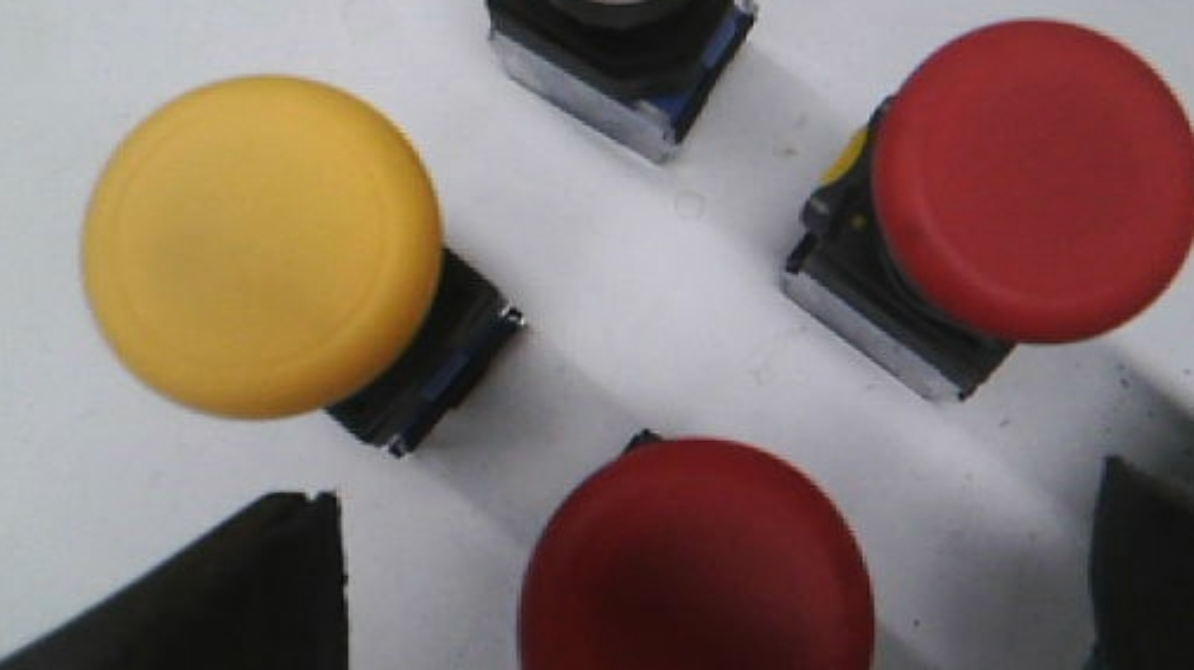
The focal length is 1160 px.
How wide should I open the fingers to get around the yellow button at (266, 218)?
Answer: The yellow button at (266, 218) is roughly 3.7 cm across.
